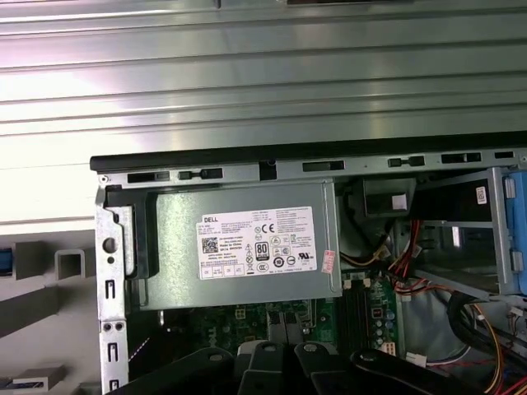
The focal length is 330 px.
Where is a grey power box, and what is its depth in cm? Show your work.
Location: (251, 243)
Opposite edges: (158, 249), (337, 237)
Apparent size = sqrt((337 - 158)^2 + (249 - 237)^2) = 179 px
Real size ≈ 11.8 cm
Distance from the camera = focal length * real size / apparent size = 330 * 11.8 / 179 = 21.8 cm
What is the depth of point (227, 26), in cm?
38.6
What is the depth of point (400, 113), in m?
0.386
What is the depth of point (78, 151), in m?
0.375
